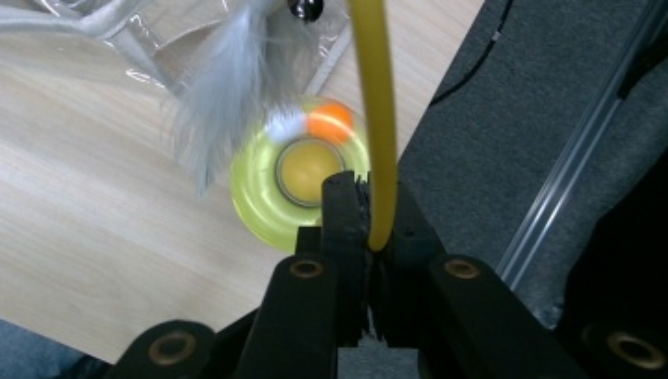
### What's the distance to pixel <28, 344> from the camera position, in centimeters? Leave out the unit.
37.4

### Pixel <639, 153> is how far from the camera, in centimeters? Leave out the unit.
122.1

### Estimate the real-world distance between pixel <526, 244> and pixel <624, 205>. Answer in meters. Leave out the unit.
0.320

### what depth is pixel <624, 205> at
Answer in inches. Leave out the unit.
47.5

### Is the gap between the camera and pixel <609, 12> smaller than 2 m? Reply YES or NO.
YES.

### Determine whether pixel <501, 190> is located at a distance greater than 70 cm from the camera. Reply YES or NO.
YES.

